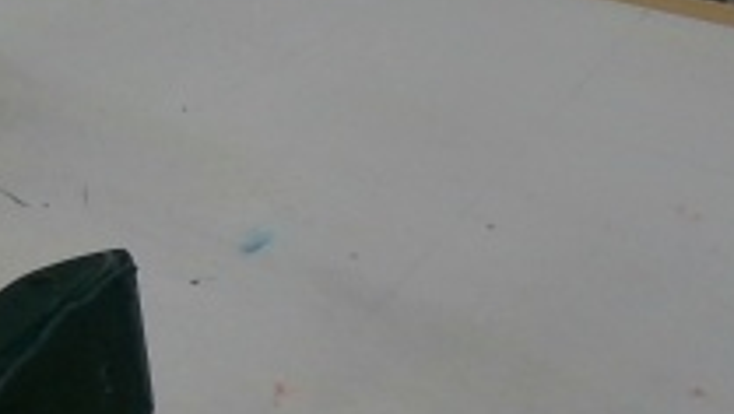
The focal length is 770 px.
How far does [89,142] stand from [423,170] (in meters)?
0.118

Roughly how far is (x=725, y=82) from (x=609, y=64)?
5.3 cm

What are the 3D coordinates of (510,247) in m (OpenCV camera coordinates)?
(0.045, 0.012, 0.231)

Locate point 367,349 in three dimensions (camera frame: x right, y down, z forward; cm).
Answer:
(0.0, 3.7, 19.6)

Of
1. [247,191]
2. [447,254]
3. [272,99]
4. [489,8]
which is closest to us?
[447,254]

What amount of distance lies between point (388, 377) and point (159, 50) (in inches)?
8.55

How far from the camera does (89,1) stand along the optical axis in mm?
399

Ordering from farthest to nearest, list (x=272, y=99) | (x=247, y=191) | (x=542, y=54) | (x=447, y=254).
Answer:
1. (x=542, y=54)
2. (x=272, y=99)
3. (x=247, y=191)
4. (x=447, y=254)

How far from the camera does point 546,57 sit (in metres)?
0.351

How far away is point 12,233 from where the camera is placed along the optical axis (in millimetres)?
238

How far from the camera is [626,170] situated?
0.883 ft

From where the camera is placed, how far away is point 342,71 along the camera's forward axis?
0.334 metres

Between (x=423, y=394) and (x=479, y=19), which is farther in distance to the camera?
(x=479, y=19)

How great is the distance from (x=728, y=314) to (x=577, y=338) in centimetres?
4.7

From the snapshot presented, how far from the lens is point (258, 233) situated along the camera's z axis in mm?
237

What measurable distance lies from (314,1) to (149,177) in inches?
6.86

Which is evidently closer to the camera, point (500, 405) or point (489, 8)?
point (500, 405)

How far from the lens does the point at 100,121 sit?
0.974 feet

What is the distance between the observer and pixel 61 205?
0.251 meters

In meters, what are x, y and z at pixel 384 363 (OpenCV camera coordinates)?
(0.005, 0.040, 0.192)

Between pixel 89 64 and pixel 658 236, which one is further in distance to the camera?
pixel 89 64

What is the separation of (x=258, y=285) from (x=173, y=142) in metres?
0.089

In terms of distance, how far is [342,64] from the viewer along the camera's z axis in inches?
13.44
